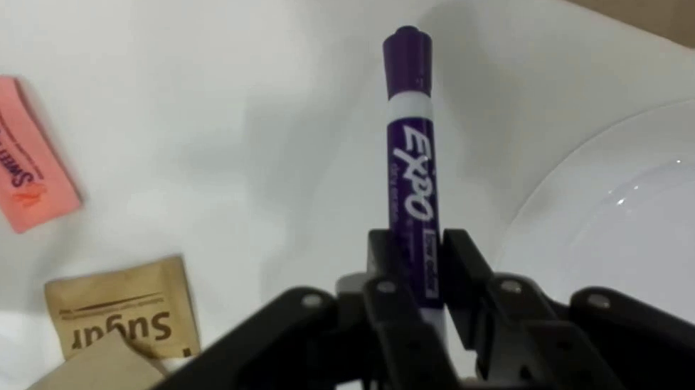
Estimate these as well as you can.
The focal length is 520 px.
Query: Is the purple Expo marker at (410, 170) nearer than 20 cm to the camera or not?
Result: yes
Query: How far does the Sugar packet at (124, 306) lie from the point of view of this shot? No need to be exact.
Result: around 22 cm
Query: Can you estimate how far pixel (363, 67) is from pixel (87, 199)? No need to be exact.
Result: around 13 cm
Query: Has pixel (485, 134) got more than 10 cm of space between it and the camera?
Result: yes
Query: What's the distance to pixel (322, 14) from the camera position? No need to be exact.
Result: around 21 cm
